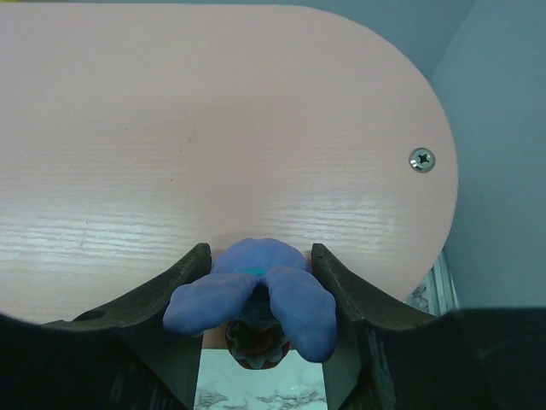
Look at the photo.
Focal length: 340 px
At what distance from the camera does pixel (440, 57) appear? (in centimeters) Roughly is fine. About 55 cm.
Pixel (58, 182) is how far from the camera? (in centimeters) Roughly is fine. About 16 cm.
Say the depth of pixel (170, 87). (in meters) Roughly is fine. About 0.17 m.
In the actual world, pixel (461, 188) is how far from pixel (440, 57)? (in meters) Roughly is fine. About 0.23 m.
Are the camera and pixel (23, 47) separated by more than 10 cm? Yes.
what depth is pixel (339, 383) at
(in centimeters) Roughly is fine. About 8 cm.
